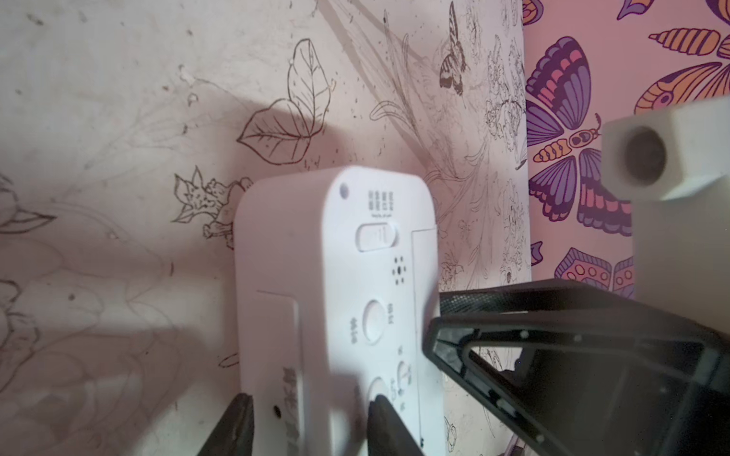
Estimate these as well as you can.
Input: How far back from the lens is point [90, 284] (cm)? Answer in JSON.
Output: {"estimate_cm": 7.5}
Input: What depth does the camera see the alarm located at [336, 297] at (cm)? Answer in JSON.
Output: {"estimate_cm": 8.6}
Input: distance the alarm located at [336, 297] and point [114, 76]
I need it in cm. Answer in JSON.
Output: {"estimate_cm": 8.5}
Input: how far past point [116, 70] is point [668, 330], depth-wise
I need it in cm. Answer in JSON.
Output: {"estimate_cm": 4.0}
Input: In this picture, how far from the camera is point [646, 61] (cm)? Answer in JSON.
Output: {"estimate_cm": 57.0}
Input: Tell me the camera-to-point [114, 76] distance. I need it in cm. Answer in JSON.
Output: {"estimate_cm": 8.1}
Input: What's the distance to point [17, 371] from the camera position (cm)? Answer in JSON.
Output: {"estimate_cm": 6.3}
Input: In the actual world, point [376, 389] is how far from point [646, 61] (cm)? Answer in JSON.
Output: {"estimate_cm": 68.8}
